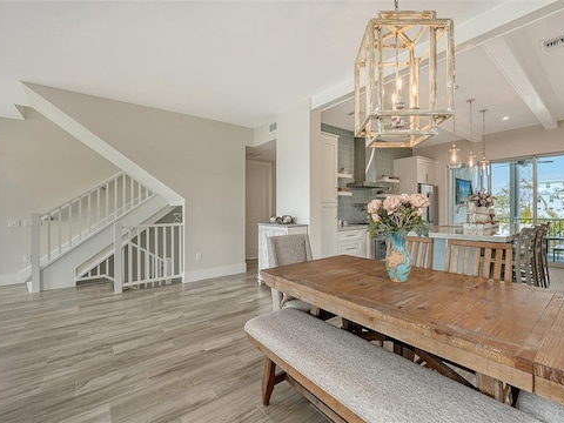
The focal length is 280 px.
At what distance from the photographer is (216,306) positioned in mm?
3523

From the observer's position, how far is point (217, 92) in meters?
3.87

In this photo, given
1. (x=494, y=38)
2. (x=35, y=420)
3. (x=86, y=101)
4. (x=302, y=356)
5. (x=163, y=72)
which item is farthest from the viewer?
(x=86, y=101)

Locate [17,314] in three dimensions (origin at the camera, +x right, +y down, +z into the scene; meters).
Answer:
(-3.01, 1.18, 3.48)

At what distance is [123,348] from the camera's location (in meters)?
2.57

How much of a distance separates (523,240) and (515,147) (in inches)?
139

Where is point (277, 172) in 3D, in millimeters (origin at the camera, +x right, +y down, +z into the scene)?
(-37, -666, 4681)

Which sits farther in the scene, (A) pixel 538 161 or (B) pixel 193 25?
(A) pixel 538 161

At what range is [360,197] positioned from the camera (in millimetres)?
5926

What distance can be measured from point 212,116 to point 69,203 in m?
2.65

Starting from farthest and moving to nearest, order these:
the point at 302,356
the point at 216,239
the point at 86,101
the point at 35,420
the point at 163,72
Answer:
the point at 216,239, the point at 86,101, the point at 163,72, the point at 35,420, the point at 302,356

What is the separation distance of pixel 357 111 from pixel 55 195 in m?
5.59

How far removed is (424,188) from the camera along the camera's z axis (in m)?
6.07

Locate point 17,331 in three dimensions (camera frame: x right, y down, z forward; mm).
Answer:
(-2598, 1193, 3005)

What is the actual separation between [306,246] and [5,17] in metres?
3.12

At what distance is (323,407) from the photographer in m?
1.42

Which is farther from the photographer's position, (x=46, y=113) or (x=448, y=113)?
(x=46, y=113)

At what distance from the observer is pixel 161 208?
211 inches

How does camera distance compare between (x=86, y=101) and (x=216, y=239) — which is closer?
(x=86, y=101)

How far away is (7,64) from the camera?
3229 millimetres

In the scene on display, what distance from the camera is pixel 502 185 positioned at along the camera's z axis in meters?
5.69

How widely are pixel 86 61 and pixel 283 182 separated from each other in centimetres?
277

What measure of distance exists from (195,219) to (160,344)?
2.53 metres
